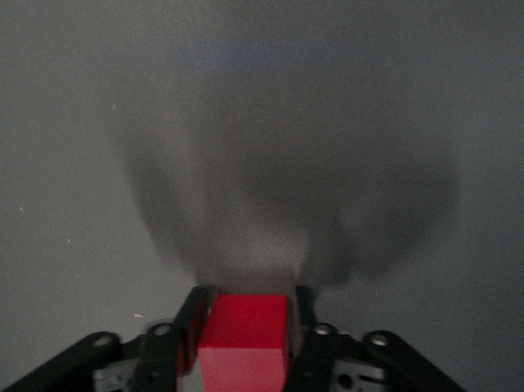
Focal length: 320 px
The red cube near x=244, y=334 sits 123 millimeters from the camera.
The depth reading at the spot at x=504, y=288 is 142 millimeters.
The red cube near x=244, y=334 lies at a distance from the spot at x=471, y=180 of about 111 millimeters.
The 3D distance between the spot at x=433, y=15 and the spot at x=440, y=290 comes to 115 millimeters.
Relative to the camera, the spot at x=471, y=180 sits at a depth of 129 millimeters.
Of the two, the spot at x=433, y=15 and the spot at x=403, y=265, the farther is the spot at x=403, y=265.
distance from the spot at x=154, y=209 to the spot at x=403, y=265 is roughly 116 millimeters
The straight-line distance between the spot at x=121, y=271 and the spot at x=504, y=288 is 180 millimeters.
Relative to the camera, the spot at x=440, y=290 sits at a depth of 145 millimeters.
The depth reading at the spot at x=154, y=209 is 145 millimeters.
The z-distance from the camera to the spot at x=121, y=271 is 156 millimeters.
